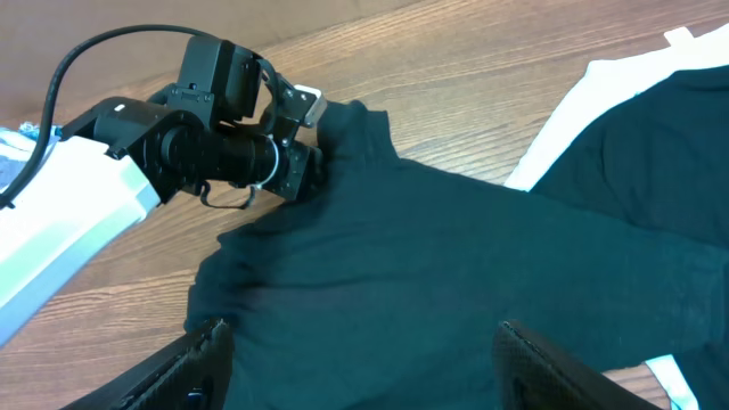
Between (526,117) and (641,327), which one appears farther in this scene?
(526,117)

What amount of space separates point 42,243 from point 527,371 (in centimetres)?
25.9

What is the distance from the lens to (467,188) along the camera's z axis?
470 mm

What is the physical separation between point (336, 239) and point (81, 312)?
39.7cm

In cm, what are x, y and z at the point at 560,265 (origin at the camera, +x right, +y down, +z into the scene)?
(22.3, 7.0, 41.0)

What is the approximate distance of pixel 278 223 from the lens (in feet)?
1.681

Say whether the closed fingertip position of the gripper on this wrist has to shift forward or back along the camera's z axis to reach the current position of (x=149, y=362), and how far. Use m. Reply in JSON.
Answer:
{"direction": "back", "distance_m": 0.027}

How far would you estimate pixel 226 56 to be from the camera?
12.56 inches

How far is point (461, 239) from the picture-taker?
450mm

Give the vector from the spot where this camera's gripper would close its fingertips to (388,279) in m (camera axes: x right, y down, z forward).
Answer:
(0.034, 0.059, 0.360)

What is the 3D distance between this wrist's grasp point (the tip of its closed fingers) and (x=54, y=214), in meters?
0.220

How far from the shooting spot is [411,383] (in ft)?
1.341

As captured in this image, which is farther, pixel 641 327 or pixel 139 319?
pixel 139 319

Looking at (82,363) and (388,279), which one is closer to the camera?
(388,279)

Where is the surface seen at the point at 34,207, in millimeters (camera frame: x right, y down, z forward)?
(-192, 3, 215)

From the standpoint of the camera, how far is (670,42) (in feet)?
1.565

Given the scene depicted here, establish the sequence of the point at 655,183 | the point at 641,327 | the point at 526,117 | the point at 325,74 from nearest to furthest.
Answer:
the point at 641,327 < the point at 655,183 < the point at 526,117 < the point at 325,74

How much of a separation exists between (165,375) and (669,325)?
0.466 metres

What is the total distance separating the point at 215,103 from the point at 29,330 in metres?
0.515

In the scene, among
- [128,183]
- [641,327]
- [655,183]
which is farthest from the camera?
[655,183]

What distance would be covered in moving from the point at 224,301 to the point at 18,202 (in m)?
0.304

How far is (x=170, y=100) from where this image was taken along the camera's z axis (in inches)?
12.81

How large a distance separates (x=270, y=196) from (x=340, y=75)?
8.61 inches

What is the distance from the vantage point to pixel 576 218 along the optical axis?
0.421 m

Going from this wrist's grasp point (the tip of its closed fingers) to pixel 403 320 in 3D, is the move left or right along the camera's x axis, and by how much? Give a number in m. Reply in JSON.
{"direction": "right", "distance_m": 0.050}

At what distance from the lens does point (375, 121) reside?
21.06 inches

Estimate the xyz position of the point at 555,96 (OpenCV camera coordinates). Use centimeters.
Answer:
(25.8, -14.3, 48.8)
